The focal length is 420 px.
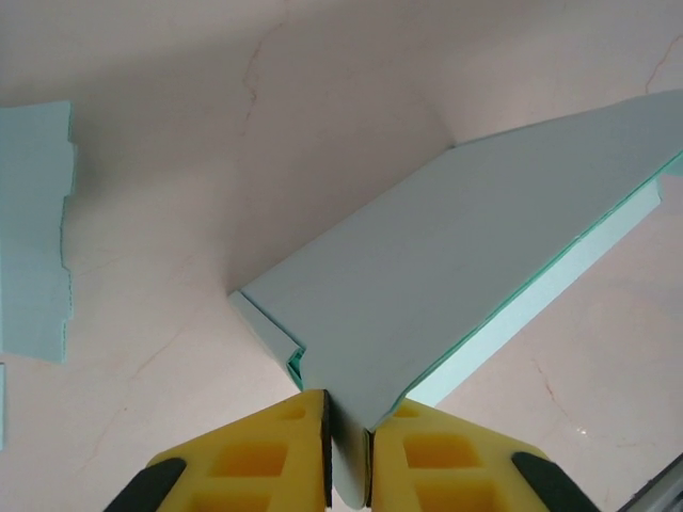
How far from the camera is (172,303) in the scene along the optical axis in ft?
0.62

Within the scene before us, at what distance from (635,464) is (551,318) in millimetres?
150

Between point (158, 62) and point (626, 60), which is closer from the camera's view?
point (158, 62)

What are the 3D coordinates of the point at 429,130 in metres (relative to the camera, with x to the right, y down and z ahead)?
(0.049, -0.070, 0.236)

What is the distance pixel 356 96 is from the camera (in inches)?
8.63

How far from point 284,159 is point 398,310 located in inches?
4.99

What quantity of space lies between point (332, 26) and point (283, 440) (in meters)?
0.20

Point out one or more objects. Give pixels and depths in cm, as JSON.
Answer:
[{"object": "paper box", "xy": [459, 257], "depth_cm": 11.1}]

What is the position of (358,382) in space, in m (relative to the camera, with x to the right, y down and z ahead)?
(0.003, 0.026, 0.087)

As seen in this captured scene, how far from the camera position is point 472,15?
0.24m

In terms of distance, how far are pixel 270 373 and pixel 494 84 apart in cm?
21.0

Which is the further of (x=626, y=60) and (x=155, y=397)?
(x=626, y=60)

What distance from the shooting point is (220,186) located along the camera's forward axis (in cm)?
19.6

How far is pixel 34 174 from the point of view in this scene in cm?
15.5

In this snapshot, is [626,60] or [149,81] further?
[626,60]

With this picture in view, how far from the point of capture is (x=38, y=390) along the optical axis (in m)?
0.17

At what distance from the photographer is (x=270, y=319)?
0.477ft

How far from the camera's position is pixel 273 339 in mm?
128
